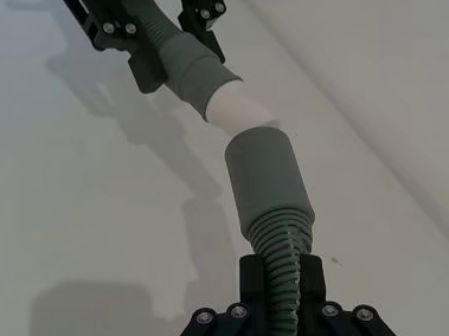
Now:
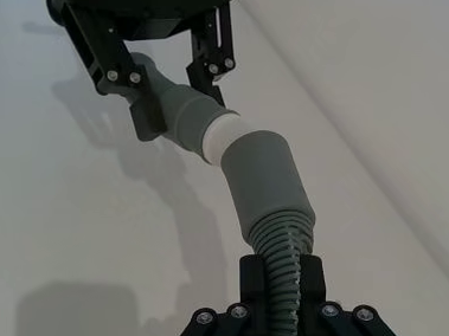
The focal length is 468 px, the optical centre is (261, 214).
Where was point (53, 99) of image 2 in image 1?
[50, 74]
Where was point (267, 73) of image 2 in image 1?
[262, 42]
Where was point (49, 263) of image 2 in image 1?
[58, 231]
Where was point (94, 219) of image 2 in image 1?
[100, 187]
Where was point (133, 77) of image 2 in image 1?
[128, 28]
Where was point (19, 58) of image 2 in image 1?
[12, 35]
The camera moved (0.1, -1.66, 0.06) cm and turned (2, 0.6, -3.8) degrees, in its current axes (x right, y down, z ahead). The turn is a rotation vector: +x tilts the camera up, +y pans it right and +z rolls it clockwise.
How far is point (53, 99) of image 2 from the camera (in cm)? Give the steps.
Match in image 1: (50, 74)
Lens distortion: small
Without the rotation = (50, 74) rotated by (-2, -0.6, 3.8) degrees = (55, 77)
Parallax in y = 77 - 99 = -22 px
Pixels from centre = 77 - 214 = -137 px
Depth = (focal length * move down - pixels from centre * move ahead) / parallax = (468 * (-1.66) - (-137) * 0.06) / (-22) = (-776.88 - (-8.22)) / (-22) = -768.66 / (-22) = 34.9 cm
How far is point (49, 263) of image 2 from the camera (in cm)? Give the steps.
Match in image 1: (58, 231)
Lens distortion: small
Without the rotation = (58, 231) rotated by (-2, -0.6, 3.8) degrees = (51, 234)
Parallax in y = 234 - 263 = -29 px
Pixels from centre = 234 - 214 = 20 px
Depth = (focal length * move down - pixels from centre * move ahead) / parallax = (468 * (-1.66) - 20 * 0.06) / (-29) = (-776.88 - 1.2) / (-29) = -778.08 / (-29) = 26.8 cm
